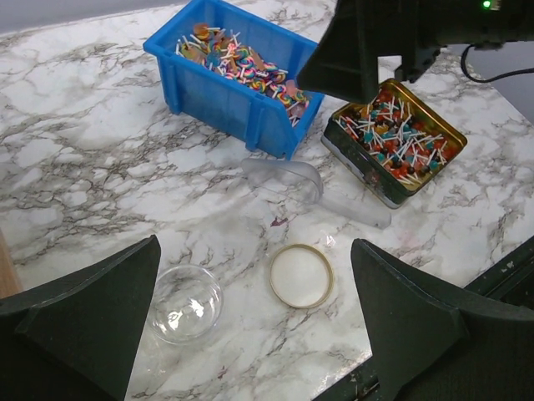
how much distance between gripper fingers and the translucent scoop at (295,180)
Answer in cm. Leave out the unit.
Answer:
35.2
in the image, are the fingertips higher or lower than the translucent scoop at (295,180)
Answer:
lower
